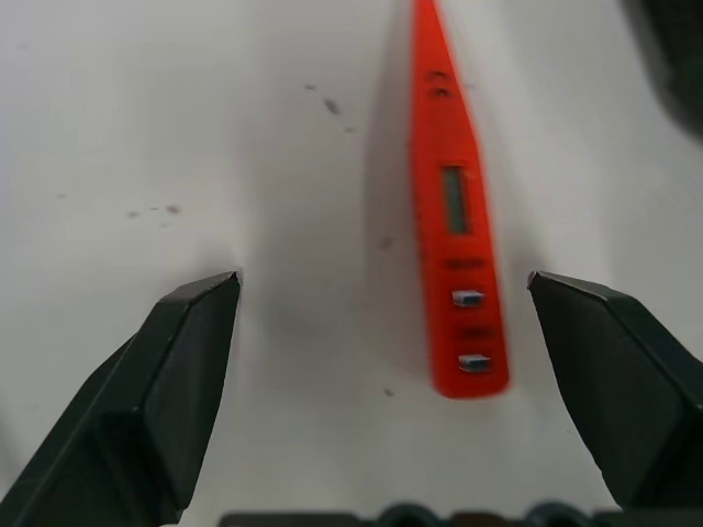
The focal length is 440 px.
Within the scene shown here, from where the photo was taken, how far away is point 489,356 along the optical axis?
0.092 m

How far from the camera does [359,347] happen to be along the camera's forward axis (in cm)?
10.1

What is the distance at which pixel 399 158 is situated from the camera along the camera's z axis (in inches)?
4.17

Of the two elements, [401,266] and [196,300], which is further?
[401,266]

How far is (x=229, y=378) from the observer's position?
9.9 cm

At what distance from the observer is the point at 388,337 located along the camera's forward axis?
0.334 ft

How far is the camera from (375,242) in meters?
0.104

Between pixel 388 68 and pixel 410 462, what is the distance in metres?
0.093

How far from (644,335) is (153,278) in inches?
3.90

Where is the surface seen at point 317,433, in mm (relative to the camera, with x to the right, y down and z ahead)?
(-7, 38, 98)

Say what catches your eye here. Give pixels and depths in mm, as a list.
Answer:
- slim orange tester screwdriver (455, 208): 96 mm

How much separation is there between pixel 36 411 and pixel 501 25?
142 millimetres

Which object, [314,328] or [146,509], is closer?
[146,509]

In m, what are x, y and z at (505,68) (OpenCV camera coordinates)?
(0.039, -0.049, 0.108)

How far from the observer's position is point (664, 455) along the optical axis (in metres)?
0.062

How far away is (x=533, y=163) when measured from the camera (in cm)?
10.7

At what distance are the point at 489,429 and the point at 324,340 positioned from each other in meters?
0.042
